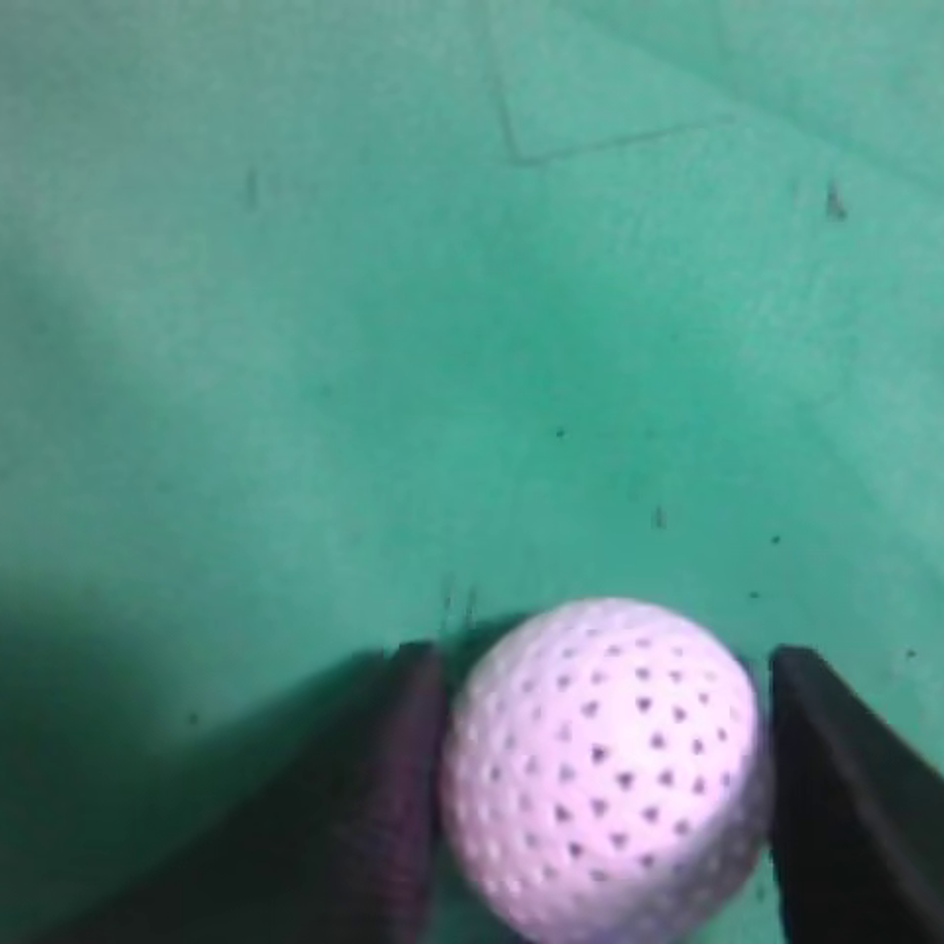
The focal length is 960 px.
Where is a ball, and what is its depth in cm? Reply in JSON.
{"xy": [604, 769], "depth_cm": 9.8}
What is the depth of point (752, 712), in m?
0.108
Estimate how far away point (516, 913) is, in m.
0.100
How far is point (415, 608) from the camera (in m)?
0.132
